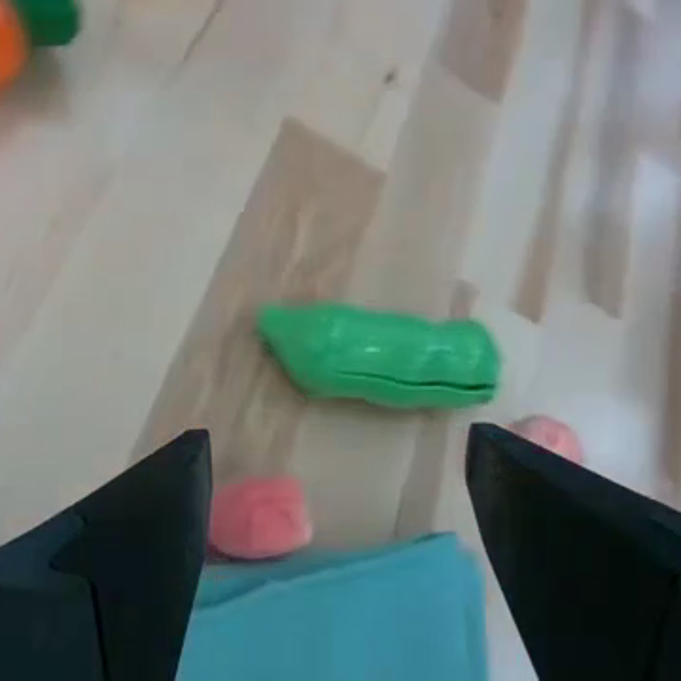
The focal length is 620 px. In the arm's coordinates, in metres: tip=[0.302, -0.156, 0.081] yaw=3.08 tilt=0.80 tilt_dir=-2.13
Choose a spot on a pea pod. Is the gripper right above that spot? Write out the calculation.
Pea pod: pixel (383, 356)
Where the gripper would land: (188, 496)
Error right in the picture ~ 0.052 m
Error up in the picture ~ 0.042 m
Picture right, in the arm's axes = (cos(yaw), sin(yaw)) = (cos(3.08), sin(3.08)) = (-0.998, 0.062)
Picture up, in the arm's axes = (-sin(yaw), cos(yaw)) = (-0.062, -0.998)
Move = error right * picture right + error up * picture up = 0.052 * (-0.998, 0.062) + 0.042 * (-0.062, -0.998) = (-0.054, -0.039) m
Goal = tip + move = (0.302, -0.156) + (-0.054, -0.039) = (0.248, -0.195) m
Distance to move = sqrt((-0.054)**2 + (-0.039)**2) = 0.067 m
Lined up (within 0.02 m)? 0.067 >= 0.02, so no
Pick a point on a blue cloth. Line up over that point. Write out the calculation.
Blue cloth: pixel (360, 606)
Where the gripper would land: (188, 496)
Error right in the picture ~ 0.047 m
Error up in the picture ~ -0.031 m
Picture right, in the arm's axes = (cos(yaw), sin(yaw)) = (cos(3.08), sin(3.08)) = (-0.998, 0.062)
Picture up, in the arm's axes = (-sin(yaw), cos(yaw)) = (-0.062, -0.998)
Move = error right * picture right + error up * picture up = 0.047 * (-0.998, 0.062) + (-0.031) * (-0.062, -0.998) = (-0.045, 0.034) m
Goal = tip + move = (0.302, -0.156) + (-0.045, 0.034) = (0.257, -0.122) m
Distance to move = sqrt((-0.045)**2 + 0.034**2) = 0.056 m
Lined up before moving (within 0.02 m)? 0.056 >= 0.02, so no
